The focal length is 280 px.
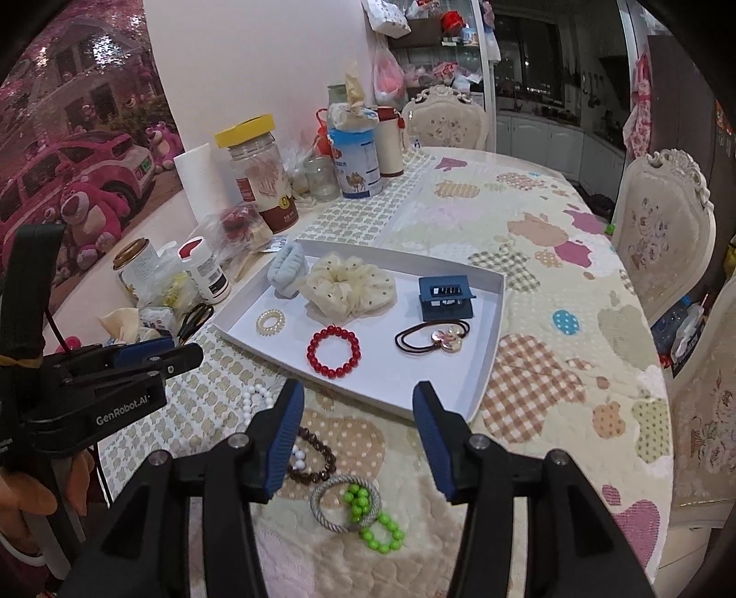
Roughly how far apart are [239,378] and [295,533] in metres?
0.195

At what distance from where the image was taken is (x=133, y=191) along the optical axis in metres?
0.363

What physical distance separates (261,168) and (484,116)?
1333 mm

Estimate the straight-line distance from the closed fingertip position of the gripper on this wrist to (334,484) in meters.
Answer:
0.145

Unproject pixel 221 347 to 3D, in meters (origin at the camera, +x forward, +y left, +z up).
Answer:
(0.359, 0.186, -0.046)

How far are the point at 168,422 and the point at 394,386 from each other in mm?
286

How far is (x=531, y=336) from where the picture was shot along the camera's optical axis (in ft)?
0.934

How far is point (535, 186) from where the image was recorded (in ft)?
1.852

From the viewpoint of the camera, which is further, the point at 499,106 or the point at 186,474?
the point at 499,106

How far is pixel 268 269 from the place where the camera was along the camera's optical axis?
0.395 metres

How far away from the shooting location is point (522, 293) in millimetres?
331

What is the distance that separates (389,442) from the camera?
0.239 m

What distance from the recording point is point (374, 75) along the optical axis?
1.084 m

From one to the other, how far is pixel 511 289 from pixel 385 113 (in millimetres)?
525

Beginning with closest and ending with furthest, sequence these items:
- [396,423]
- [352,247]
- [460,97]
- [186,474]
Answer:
[186,474] → [396,423] → [352,247] → [460,97]

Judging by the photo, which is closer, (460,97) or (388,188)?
(388,188)

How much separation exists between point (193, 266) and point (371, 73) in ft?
4.645

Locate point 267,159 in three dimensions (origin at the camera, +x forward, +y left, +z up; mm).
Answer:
(473, 172, 305)

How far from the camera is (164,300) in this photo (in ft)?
1.317

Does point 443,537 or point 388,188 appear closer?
point 443,537

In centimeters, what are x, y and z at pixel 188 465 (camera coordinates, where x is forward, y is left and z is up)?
(6.9, 5.3, -4.8)

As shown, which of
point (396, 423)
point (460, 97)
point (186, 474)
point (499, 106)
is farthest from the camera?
point (499, 106)

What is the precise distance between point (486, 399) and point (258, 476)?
9.52 inches

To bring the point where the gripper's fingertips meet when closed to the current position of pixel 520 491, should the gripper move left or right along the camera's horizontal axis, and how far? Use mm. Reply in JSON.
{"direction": "right", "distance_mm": 50}

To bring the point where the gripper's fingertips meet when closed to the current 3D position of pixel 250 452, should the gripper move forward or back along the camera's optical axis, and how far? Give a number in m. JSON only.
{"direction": "back", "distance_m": 0.053}

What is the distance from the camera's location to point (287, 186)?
546 millimetres

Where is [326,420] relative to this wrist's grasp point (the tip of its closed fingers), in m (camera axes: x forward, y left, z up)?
(0.136, 0.029, -0.068)
